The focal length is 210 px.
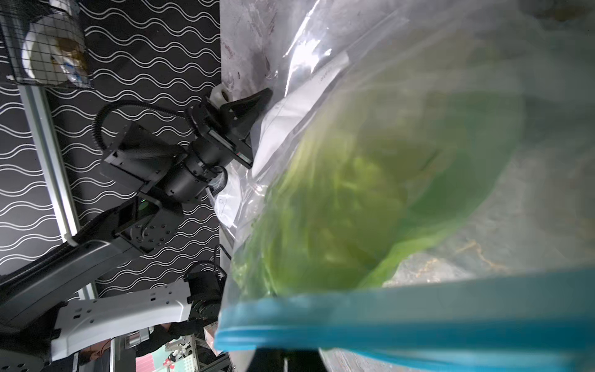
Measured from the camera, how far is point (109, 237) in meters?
0.29

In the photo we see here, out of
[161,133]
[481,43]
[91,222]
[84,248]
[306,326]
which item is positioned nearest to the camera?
[306,326]

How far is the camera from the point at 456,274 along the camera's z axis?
149mm

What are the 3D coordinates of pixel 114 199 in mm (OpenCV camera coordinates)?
(-493, 45, 586)

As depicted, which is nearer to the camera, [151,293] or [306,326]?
[306,326]

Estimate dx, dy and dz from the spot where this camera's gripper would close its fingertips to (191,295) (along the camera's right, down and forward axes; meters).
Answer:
(-0.203, 0.167, 0.334)

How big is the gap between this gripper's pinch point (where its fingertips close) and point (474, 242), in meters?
0.13

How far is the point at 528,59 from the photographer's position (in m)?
0.11

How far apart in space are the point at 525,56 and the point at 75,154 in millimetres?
772

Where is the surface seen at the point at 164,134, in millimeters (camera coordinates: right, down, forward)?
(-361, -131, 604)

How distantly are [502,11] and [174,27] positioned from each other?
0.67m

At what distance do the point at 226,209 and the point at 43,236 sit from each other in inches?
19.87

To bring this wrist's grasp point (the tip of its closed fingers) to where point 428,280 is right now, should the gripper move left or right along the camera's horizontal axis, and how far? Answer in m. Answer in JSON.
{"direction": "right", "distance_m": 0.110}

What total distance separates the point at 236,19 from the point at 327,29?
1.007ft

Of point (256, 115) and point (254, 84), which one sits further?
point (254, 84)

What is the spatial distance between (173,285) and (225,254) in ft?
1.03

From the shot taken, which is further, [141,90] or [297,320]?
[141,90]

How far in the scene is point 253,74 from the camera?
392 millimetres

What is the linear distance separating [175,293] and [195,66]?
1.799 feet

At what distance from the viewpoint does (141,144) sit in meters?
0.27

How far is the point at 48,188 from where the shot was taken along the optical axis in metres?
0.49

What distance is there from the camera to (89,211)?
0.56 metres

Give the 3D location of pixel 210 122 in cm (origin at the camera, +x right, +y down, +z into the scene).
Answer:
(-10.9, -7.7, 28.9)

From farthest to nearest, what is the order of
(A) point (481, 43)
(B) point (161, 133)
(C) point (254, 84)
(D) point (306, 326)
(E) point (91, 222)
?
(B) point (161, 133) > (C) point (254, 84) > (E) point (91, 222) > (A) point (481, 43) > (D) point (306, 326)

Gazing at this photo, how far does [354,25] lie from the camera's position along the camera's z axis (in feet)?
0.64

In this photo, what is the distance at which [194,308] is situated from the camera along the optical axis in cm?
42.2

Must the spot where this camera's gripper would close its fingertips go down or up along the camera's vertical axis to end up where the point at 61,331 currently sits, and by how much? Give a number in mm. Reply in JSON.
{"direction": "down", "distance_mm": 158}
